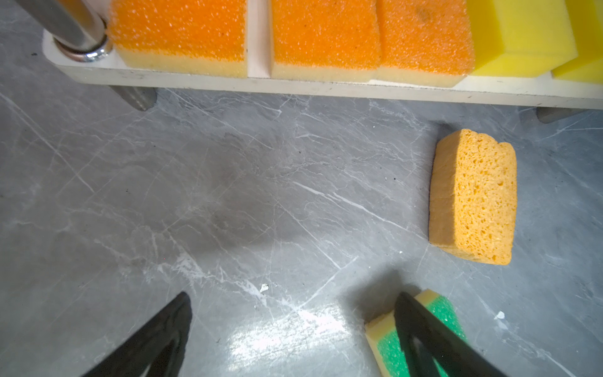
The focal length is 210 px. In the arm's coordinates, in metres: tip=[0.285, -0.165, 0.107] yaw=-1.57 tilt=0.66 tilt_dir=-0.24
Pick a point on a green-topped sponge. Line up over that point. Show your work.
Green-topped sponge: pixel (382, 334)
Where the gripper would land: (272, 265)
Gap right in the picture ≈ 0.081 m
Gap up in the picture ≈ -0.044 m
Picture right, in the arm's axes = (cos(yaw), sin(yaw)) = (cos(-1.57), sin(-1.57)) = (0.001, -1.000)
Picture up, in the arm's axes = (-sin(yaw), cos(yaw)) = (1.000, 0.001)
Move = gap right · picture right + gap up · picture up = 0.081 · (0.001, -1.000) + (-0.044) · (1.000, 0.001) = (-0.044, -0.081) m
Goal = tip + move = (0.285, -0.165) + (-0.044, -0.081) = (0.241, -0.246) m
Distance to move = √((-0.044)² + (-0.081)²) = 0.092 m
Lined up before the move (within 0.02 m)? 0.092 ≥ 0.02, so no
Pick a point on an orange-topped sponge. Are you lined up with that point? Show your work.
Orange-topped sponge: pixel (174, 35)
Where the gripper would land: (272, 265)
Gap right in the picture ≈ -0.062 m
Gap up in the picture ≈ 0.127 m
Picture right, in the arm's axes = (cos(yaw), sin(yaw)) = (cos(-1.57), sin(-1.57)) = (0.001, -1.000)
Picture up, in the arm's axes = (-sin(yaw), cos(yaw)) = (1.000, 0.001)
Move = gap right · picture right + gap up · picture up = -0.062 · (0.001, -1.000) + 0.127 · (1.000, 0.001) = (0.127, 0.062) m
Goal = tip + move = (0.285, -0.165) + (0.127, 0.062) = (0.412, -0.103) m
Distance to move = √(0.127² + 0.062²) = 0.141 m
Lined up (within 0.02 m)? 0.141 ≥ 0.02, so no
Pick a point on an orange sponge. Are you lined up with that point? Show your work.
Orange sponge: pixel (325, 34)
Where the gripper would land: (272, 265)
Gap right in the picture ≈ 0.022 m
Gap up in the picture ≈ 0.141 m
Picture right, in the arm's axes = (cos(yaw), sin(yaw)) = (cos(-1.57), sin(-1.57)) = (0.001, -1.000)
Picture up, in the arm's axes = (-sin(yaw), cos(yaw)) = (1.000, 0.001)
Move = gap right · picture right + gap up · picture up = 0.022 · (0.001, -1.000) + 0.141 · (1.000, 0.001) = (0.141, -0.022) m
Goal = tip + move = (0.285, -0.165) + (0.141, -0.022) = (0.426, -0.187) m
Distance to move = √(0.141² + (-0.022)²) = 0.143 m
Lined up (within 0.02 m)? 0.143 ≥ 0.02, so no
